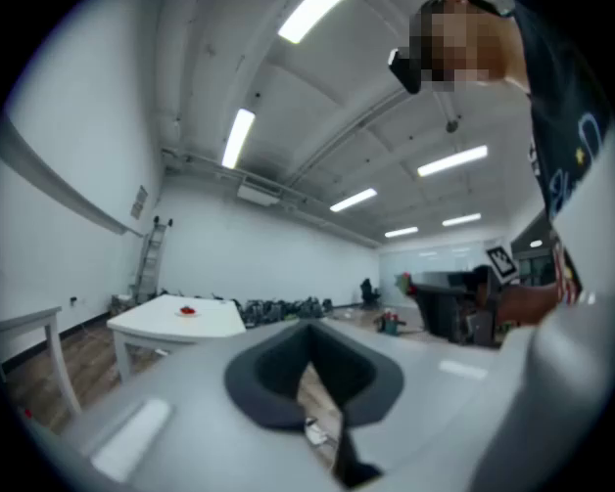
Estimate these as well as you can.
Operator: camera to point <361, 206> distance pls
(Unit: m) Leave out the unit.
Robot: 5.293
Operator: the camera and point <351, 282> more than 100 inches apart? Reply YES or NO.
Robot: YES
